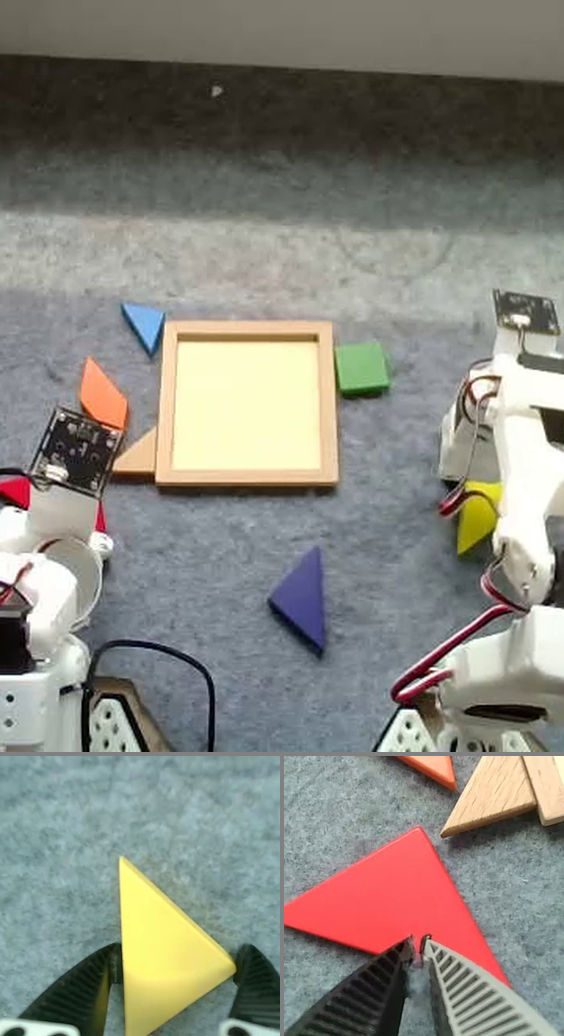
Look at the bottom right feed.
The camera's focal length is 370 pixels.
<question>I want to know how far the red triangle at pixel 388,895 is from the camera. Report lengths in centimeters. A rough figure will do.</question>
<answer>13 centimeters</answer>
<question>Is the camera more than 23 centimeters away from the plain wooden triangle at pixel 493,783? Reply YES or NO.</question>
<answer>NO</answer>
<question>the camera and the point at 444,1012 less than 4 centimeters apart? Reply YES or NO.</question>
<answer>NO</answer>
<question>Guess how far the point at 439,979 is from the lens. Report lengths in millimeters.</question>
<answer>101 millimeters</answer>
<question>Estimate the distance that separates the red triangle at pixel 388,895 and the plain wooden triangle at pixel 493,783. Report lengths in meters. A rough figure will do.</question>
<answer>0.05 meters</answer>
